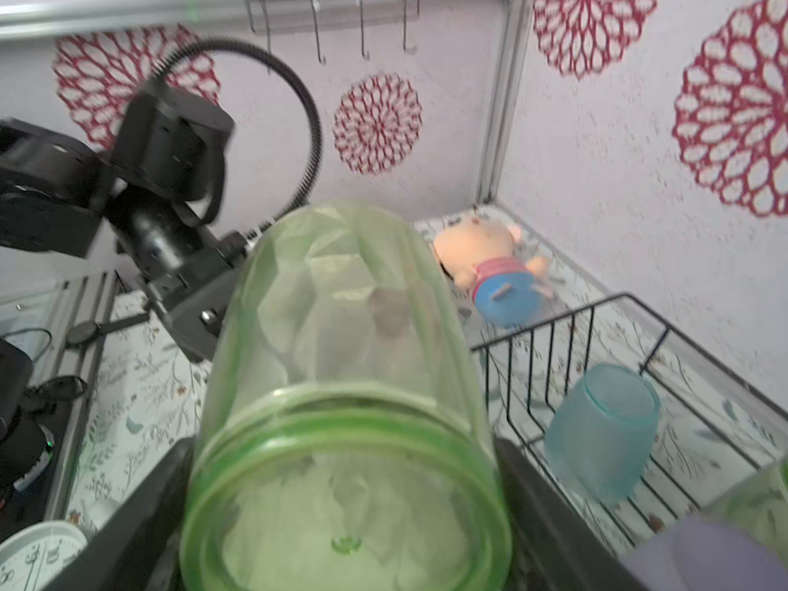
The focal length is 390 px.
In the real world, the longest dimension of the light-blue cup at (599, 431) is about 4.4 inches.
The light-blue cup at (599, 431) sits 12.3 inches from the camera.
